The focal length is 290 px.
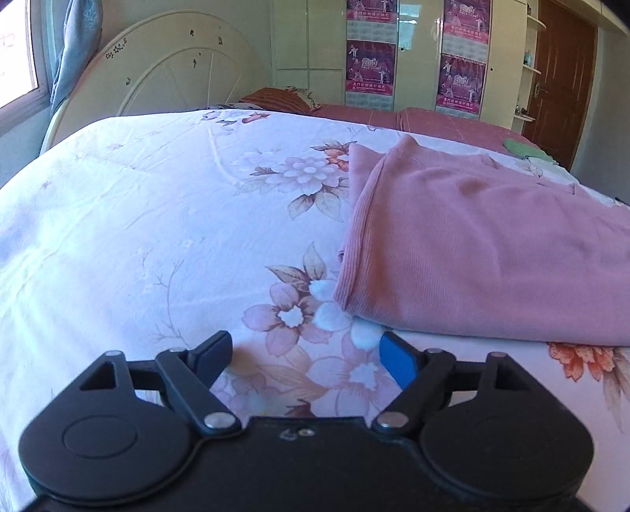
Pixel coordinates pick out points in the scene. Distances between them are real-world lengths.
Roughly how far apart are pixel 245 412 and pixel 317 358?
0.04 metres

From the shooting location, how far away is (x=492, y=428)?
51mm

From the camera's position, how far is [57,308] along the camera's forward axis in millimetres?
157

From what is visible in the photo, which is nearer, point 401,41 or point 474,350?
point 474,350

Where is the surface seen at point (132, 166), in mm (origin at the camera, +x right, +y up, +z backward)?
(-219, 126, -305)

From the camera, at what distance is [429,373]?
0.08 metres

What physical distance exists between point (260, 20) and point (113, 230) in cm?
212.1

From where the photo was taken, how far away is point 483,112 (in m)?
1.81

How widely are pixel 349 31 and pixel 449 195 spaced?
2191mm

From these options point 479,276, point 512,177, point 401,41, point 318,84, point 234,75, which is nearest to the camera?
point 479,276

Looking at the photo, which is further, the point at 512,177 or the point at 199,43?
the point at 199,43

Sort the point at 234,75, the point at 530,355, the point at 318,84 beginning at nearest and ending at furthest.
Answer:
1. the point at 530,355
2. the point at 234,75
3. the point at 318,84

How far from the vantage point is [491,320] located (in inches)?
5.79

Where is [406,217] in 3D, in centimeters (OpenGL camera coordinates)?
(7.8, 4.0, -22.0)

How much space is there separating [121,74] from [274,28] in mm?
1621

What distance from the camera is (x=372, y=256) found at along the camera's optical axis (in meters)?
0.17

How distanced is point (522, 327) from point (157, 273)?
0.784 ft

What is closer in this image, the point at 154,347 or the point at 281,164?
the point at 154,347

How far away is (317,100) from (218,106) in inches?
49.92

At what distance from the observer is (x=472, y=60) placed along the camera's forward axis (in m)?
1.56

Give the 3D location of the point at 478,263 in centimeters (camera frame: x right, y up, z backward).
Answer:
(12.0, 0.3, -18.3)

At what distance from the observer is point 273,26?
1683 millimetres

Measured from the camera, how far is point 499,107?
1.74m
